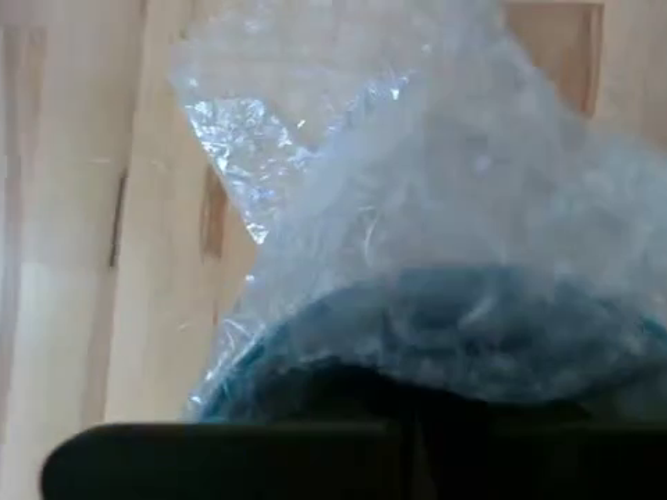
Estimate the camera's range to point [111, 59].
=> 15.3 centimetres
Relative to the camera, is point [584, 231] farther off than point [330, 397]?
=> Yes
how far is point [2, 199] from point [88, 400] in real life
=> 7.5 centimetres
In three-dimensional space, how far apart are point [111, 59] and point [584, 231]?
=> 15.4 centimetres
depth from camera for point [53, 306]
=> 16.1 centimetres
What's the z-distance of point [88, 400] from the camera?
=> 15.9 centimetres
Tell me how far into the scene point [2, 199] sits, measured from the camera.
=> 16.4 centimetres
